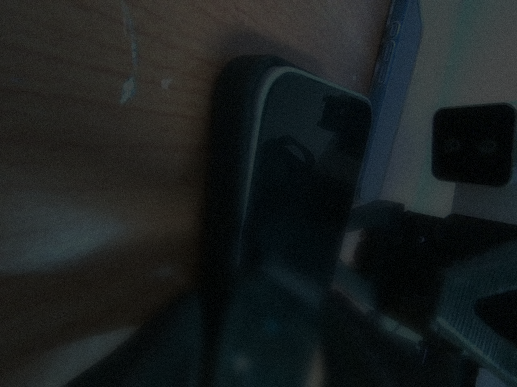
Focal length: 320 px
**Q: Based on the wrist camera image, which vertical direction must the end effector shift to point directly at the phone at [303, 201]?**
Up.

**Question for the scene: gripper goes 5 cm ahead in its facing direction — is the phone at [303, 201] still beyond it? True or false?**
False.

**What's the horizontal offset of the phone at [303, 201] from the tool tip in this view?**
1.4 cm right.

